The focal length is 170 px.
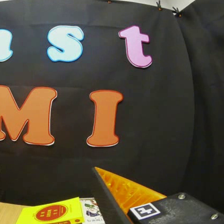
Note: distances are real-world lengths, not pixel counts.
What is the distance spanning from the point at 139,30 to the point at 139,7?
0.782 ft

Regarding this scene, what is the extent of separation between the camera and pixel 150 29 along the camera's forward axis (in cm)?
98.9

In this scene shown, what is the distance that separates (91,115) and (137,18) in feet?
2.498

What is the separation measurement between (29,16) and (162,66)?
2.800 ft

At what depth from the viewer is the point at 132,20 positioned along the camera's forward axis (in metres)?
0.962

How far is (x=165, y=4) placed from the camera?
48.57 inches

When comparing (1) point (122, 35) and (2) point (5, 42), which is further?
(1) point (122, 35)

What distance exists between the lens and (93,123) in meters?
0.845

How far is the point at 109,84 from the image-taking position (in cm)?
87.9

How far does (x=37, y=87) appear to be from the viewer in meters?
0.783

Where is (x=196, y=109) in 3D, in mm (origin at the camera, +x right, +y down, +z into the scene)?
(555, -9, 1031)

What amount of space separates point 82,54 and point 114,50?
0.183 m

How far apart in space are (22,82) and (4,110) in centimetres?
19.1

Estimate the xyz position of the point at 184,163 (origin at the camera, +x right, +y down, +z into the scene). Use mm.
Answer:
(494, 361, 1000)

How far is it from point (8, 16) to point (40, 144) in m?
0.891

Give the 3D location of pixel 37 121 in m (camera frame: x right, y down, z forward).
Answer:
(-0.348, 0.054, 0.774)

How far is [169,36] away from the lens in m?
1.019

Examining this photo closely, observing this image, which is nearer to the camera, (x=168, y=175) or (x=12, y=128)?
(x=12, y=128)

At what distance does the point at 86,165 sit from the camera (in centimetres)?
82.4

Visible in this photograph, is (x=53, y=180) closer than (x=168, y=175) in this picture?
Yes

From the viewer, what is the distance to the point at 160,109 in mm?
951
